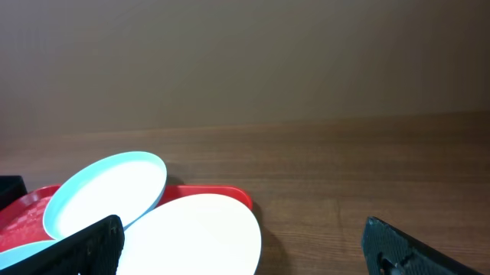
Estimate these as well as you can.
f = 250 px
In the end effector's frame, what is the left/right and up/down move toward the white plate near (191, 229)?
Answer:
left 6.6 cm, down 16.8 cm
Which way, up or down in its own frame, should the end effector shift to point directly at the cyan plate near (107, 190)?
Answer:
down
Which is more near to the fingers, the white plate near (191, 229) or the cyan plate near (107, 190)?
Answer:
white plate
